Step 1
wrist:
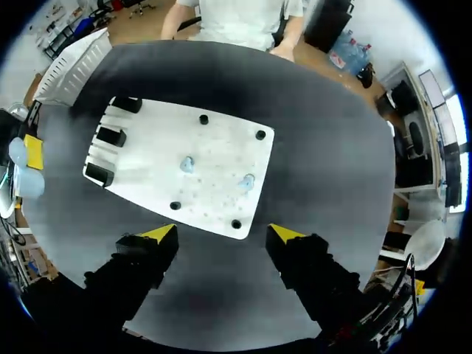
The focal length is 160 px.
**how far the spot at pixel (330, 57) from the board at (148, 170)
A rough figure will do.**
2095 mm

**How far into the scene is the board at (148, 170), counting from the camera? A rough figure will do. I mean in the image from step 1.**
198 mm

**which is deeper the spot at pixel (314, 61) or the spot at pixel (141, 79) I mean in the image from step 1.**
the spot at pixel (314, 61)

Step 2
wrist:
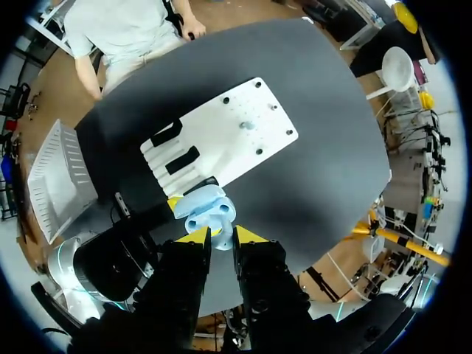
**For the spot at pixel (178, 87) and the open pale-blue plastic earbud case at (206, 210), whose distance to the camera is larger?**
the spot at pixel (178, 87)

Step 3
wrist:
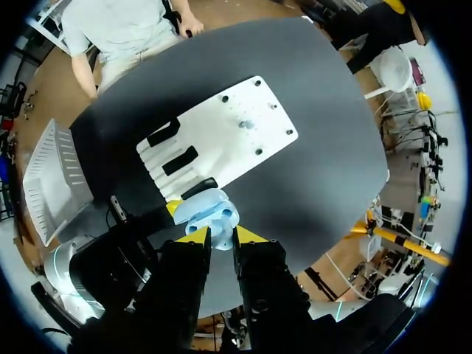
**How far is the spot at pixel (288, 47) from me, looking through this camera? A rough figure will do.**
298 mm

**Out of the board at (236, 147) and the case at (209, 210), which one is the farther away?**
the board

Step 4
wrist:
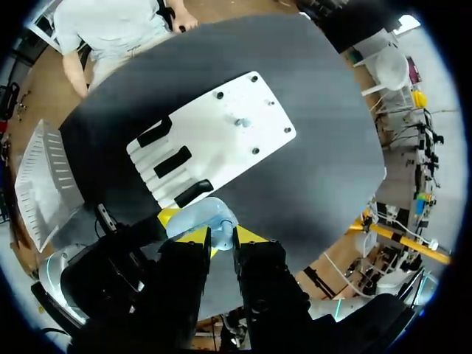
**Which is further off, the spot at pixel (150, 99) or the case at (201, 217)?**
the spot at pixel (150, 99)

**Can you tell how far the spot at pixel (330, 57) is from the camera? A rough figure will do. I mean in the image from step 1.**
1144 mm

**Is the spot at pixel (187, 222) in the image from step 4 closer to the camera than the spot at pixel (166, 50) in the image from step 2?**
yes

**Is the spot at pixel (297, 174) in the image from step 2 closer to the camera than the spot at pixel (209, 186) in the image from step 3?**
no

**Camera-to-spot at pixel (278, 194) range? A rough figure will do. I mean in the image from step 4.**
300 mm

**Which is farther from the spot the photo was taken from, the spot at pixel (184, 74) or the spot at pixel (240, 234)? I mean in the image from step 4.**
the spot at pixel (184, 74)

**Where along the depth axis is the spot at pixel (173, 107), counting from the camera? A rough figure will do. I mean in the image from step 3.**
280 mm

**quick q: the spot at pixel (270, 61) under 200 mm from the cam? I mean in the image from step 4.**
no

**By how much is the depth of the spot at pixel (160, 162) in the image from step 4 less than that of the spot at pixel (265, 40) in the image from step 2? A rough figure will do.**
41 mm

